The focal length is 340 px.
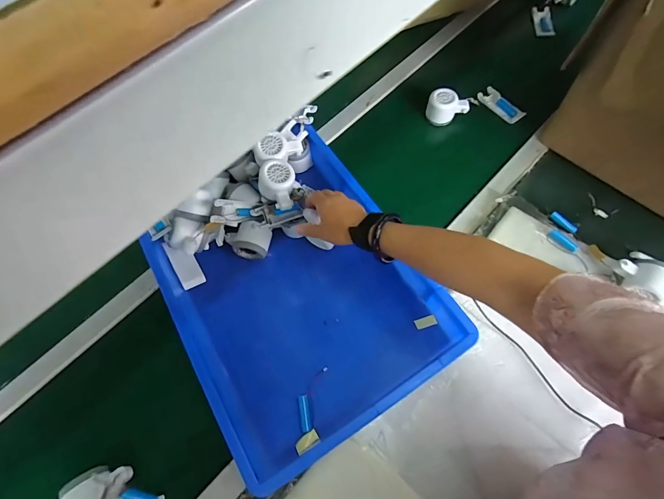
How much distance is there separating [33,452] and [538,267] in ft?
2.453

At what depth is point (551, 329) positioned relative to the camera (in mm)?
293

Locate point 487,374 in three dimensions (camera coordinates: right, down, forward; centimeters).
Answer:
(24.6, 19.7, 54.5)

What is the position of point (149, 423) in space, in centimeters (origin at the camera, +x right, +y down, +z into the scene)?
(-34.9, 33.1, 65.5)

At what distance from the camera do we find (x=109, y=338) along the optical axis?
637mm

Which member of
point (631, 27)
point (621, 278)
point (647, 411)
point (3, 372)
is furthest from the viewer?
point (3, 372)

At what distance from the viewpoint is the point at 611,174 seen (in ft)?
2.063

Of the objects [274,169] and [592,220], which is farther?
[592,220]

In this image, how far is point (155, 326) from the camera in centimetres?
71.4

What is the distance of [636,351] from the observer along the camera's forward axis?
9.08 inches

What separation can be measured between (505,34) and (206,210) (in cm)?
117.8

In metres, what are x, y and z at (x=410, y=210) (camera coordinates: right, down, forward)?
(0.160, -0.080, 0.701)

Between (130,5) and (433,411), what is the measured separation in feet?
1.885

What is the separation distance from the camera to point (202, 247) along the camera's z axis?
0.605m

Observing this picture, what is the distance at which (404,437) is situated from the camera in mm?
507

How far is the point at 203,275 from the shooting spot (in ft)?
1.978

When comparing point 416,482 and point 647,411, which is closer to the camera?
point 647,411

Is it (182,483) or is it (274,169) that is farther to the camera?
(182,483)

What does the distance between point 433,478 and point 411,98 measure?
71.4 centimetres

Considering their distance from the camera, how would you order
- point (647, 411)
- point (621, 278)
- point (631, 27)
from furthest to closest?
point (621, 278), point (631, 27), point (647, 411)

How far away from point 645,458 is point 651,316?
95 millimetres

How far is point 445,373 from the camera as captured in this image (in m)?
0.546

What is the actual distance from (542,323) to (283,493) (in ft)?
1.376
